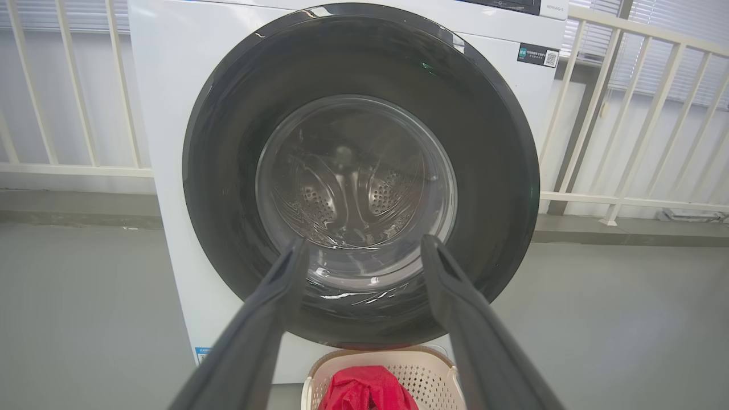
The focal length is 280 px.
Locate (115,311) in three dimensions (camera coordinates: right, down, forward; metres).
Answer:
(-0.703, 0.317, 0.754)

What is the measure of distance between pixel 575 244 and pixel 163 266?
1.850 metres

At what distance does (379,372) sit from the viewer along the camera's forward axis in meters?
0.501

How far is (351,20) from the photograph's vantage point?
0.293 metres

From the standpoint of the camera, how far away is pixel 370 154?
18.05 inches

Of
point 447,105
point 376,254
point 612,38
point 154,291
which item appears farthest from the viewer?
point 612,38

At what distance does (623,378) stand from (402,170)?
2.658ft

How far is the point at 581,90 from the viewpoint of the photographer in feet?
4.468

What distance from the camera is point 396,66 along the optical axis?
1.103ft

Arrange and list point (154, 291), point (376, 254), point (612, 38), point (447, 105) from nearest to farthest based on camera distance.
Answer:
1. point (447, 105)
2. point (376, 254)
3. point (154, 291)
4. point (612, 38)

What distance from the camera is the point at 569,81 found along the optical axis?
4.403 feet

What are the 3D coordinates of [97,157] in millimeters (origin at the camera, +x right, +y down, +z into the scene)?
(-1178, -188, 1174)

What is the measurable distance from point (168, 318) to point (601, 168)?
6.727 feet

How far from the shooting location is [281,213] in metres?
0.478

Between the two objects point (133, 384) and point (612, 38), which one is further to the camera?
point (612, 38)

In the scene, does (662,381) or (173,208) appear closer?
(173,208)

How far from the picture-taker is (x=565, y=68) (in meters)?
1.281

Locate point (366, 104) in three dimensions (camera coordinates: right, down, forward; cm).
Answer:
(0.3, -13.6, 39.7)

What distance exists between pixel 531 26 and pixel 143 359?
102.5 centimetres

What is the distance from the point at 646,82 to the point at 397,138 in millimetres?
1708

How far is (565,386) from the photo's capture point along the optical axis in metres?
0.651

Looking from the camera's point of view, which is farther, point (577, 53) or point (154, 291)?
point (577, 53)

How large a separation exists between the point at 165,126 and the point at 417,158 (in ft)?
1.224
